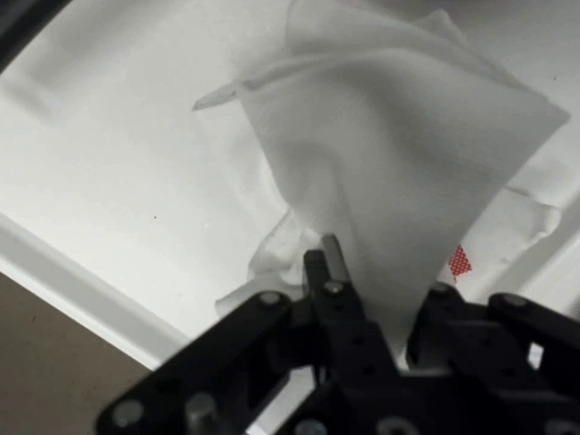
Less than 70 cm between the lens and the point at (40, 221)? (Y/N)
Y
Taking 20 cm as the threshold, is the point at (157, 265) beyond it from the camera? (Y/N)
Y
Estimate the distance from the camera to the point at (106, 168).
Approximately 31.8 cm
Taking the point at (155, 211) as the closer one, how much farther is the point at (57, 337)?
Approximately 104.8 cm
